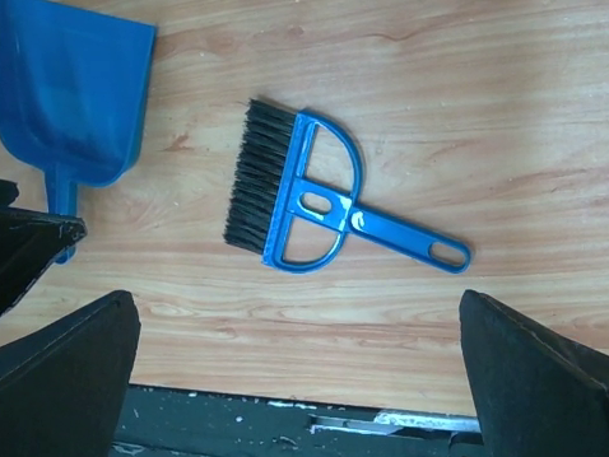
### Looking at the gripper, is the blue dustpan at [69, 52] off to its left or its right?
Left.

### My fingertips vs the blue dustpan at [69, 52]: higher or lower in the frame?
Lower.

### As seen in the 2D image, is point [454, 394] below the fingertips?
Yes.

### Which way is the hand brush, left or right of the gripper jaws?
Left.

